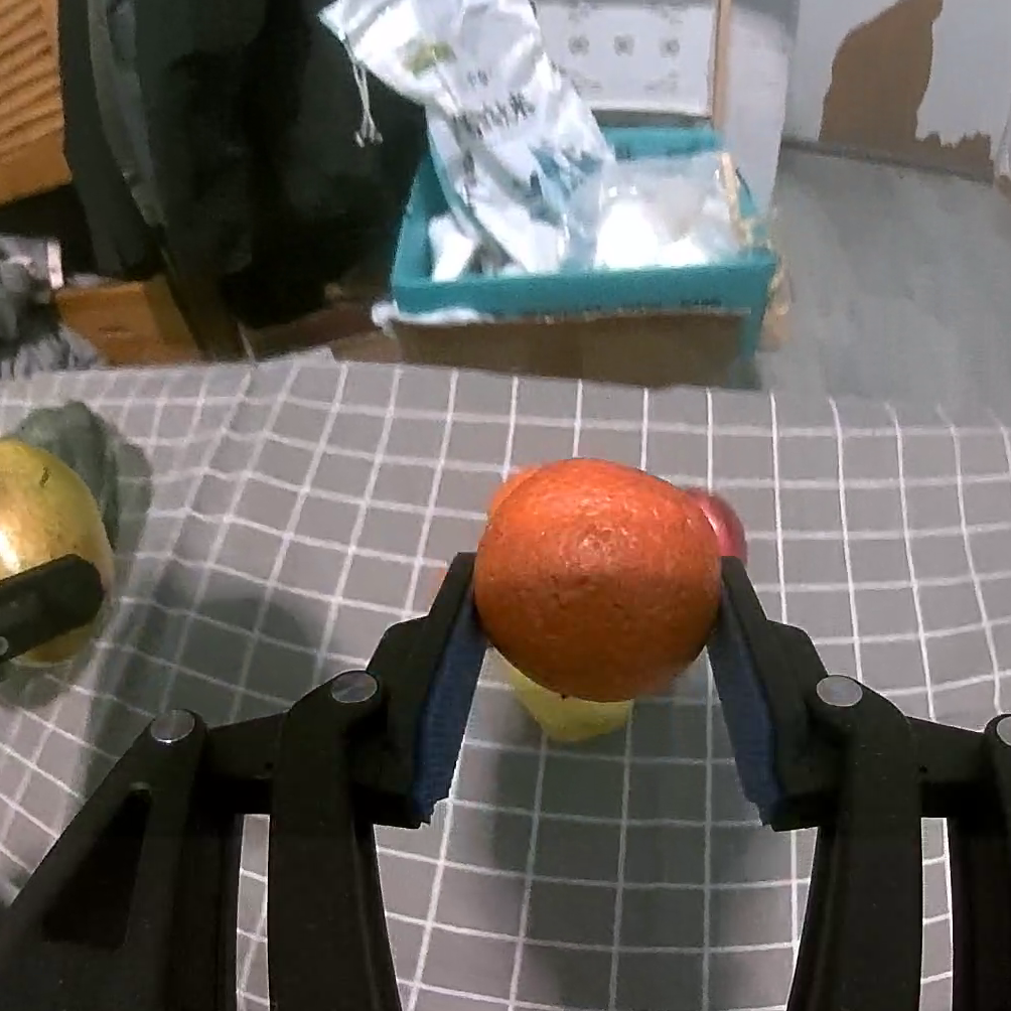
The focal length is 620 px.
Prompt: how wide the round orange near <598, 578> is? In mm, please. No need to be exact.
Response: 41 millimetres

